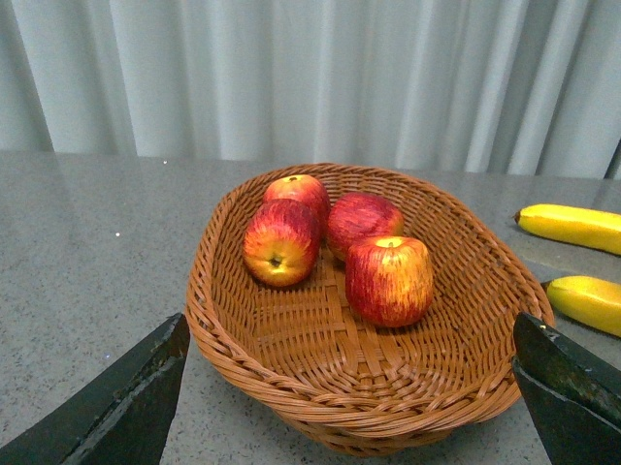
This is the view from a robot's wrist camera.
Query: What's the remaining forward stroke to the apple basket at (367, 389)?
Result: About 8.9 cm along the axis.
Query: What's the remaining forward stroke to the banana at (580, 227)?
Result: About 30.3 cm along the axis.
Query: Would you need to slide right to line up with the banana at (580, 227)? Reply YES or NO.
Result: YES
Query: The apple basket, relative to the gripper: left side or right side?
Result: I'd say right.
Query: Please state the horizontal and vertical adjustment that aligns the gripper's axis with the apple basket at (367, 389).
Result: The gripper should go 2.8 cm right and 14.0 cm down.
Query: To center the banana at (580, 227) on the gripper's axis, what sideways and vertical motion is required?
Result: In the gripper's frame, pointing the fingers straight at the banana at (580, 227) calls for a shift of 29.6 cm right and 13.6 cm down.
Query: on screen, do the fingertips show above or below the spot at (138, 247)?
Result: The fingertips appear below the spot at (138, 247) in the image.
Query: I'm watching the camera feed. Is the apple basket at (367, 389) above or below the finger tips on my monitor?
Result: The apple basket at (367, 389) appears below the finger tips in the image.
